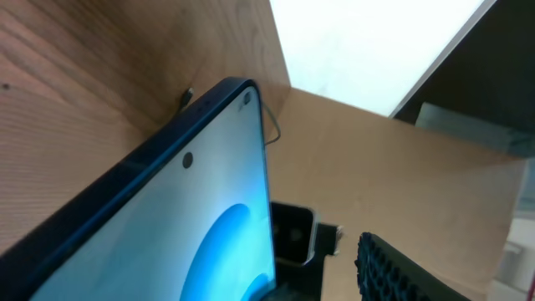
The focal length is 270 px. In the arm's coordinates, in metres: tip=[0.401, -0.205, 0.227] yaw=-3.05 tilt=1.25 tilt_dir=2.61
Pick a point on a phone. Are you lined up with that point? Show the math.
Phone: pixel (203, 220)
Going straight down, the gripper lands at: (249, 239)
Offset right in the picture ≈ -0.006 m
Offset up in the picture ≈ 0.033 m
Picture right, in the arm's axes = (cos(yaw), sin(yaw)) = (cos(-3.05), sin(-3.05)) = (-0.996, -0.091)
Picture up, in the arm's axes = (-sin(yaw), cos(yaw)) = (0.091, -0.996)
Move = offset right · picture right + offset up · picture up = -0.006 · (-0.996, -0.091) + 0.033 · (0.091, -0.996) = (0.009, -0.032) m
New position = tip + move = (0.401, -0.205) + (0.009, -0.032) = (0.410, -0.237) m
Length of the move = √(0.009² + (-0.032)²) = 0.033 m
Lined up (within 0.02 m)? 0.033 ≥ 0.02, so no
